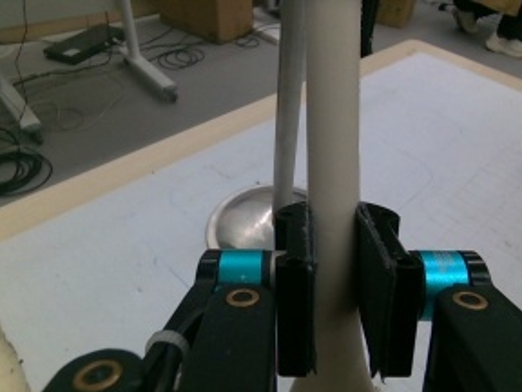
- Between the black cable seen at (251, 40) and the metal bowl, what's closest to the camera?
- the metal bowl
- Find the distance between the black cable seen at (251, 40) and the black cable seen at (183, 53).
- 425 millimetres
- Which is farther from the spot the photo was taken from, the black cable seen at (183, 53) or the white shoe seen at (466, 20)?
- the white shoe
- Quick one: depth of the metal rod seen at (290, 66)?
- 278 millimetres
